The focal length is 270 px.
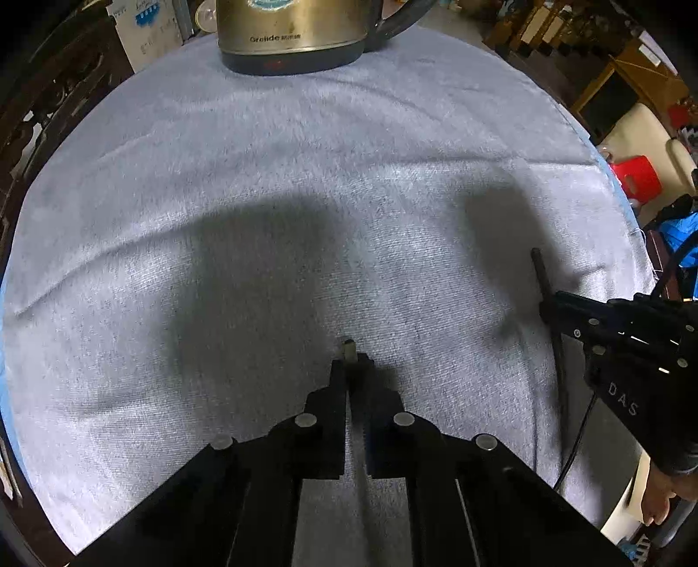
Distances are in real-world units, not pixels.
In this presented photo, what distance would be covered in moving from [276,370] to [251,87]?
0.235 m

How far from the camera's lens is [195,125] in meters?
0.156

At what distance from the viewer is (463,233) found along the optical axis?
0.155 metres

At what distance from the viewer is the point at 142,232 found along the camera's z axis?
13.3cm

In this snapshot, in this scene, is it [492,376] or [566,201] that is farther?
[566,201]

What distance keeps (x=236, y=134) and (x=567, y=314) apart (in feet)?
0.831

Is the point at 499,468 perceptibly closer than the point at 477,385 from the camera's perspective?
Yes

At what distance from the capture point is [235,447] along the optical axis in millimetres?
62

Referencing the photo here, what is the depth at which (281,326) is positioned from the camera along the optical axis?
0.131 metres

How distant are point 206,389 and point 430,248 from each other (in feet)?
0.481

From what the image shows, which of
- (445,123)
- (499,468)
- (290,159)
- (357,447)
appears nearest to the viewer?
(499,468)

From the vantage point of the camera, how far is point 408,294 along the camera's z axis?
14.2cm

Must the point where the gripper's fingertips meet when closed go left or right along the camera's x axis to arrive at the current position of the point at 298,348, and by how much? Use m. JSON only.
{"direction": "left", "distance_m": 0.024}

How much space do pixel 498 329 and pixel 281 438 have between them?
5.32 inches

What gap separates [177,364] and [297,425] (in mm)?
91

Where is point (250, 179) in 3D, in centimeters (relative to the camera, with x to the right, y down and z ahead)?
(-6.1, -7.5, 14.8)

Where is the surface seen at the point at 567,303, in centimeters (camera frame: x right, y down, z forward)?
(13.8, 0.2, 12.7)

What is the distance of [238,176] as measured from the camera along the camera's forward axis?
148 mm

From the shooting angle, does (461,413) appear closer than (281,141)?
Yes

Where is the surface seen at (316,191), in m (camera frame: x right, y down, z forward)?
(-0.019, -0.064, 0.150)

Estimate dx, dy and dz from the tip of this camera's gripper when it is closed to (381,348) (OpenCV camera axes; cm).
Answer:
(1.7, -1.0, 0.3)

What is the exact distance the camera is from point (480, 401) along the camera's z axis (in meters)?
0.133

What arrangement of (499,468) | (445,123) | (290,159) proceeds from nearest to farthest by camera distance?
1. (499,468)
2. (290,159)
3. (445,123)

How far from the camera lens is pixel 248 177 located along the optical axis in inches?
5.84

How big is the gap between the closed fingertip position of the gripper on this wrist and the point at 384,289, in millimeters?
46

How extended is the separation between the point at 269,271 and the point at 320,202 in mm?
50

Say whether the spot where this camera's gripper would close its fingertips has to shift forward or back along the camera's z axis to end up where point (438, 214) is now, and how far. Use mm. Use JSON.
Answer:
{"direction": "forward", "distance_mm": 25}
